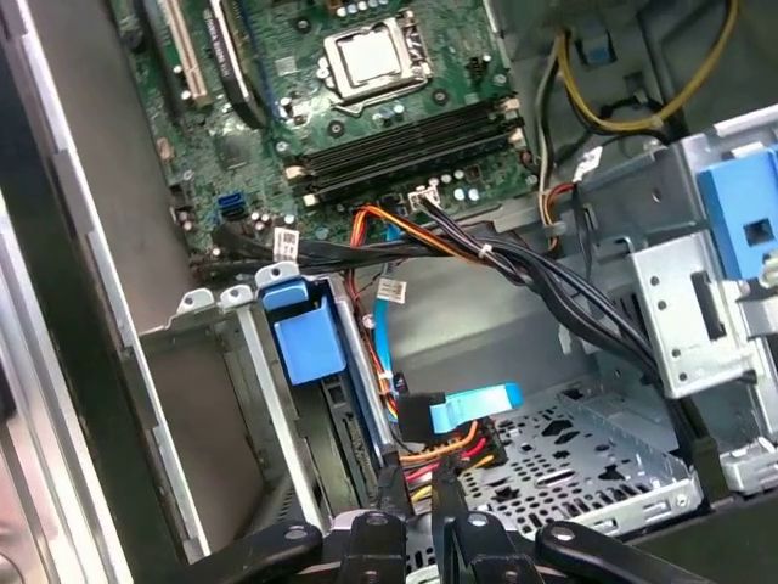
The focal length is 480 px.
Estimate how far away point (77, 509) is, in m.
0.345
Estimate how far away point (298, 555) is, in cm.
9.6
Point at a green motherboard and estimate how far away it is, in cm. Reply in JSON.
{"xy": [296, 112], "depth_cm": 32.8}
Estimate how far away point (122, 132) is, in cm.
28.3
